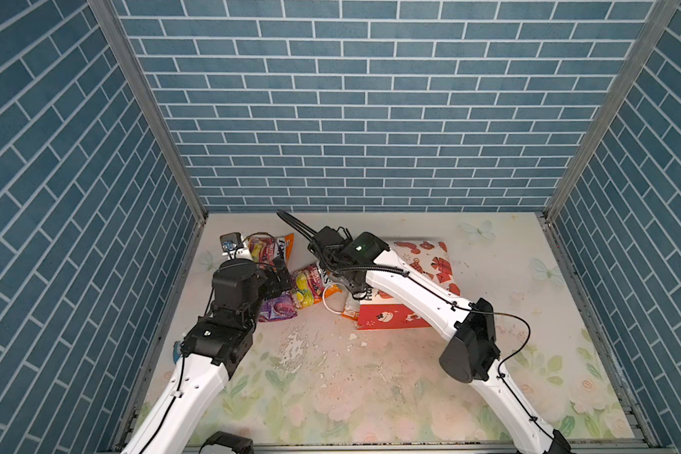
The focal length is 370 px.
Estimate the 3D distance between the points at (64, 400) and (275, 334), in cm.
43.5
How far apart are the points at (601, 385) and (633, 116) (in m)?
0.663
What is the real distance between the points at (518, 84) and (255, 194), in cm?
84.9
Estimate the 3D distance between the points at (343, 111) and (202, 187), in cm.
54.9
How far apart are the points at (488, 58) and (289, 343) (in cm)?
86.6
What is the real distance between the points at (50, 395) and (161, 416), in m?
0.387
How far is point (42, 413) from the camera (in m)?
0.646
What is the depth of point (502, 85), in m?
0.945
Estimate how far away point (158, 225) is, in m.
1.044
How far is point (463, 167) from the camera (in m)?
1.138
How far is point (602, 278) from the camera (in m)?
1.024
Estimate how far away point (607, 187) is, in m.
1.006
